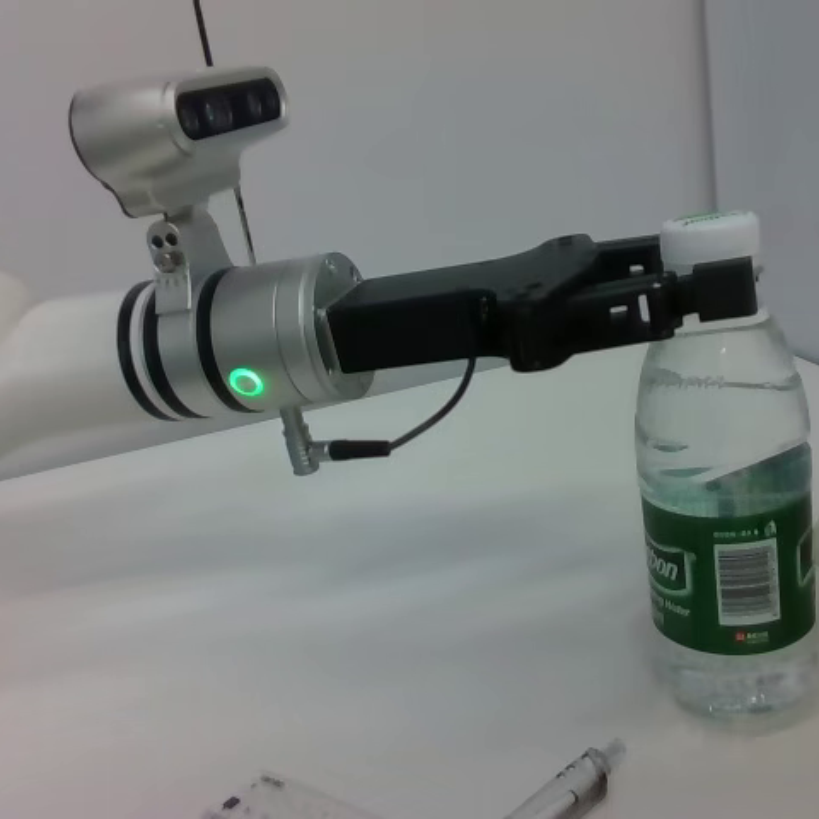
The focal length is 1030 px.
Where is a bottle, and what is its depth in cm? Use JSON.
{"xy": [722, 408], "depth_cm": 33.6}
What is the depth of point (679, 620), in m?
0.364
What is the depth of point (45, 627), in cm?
51.7
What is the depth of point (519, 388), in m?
0.759
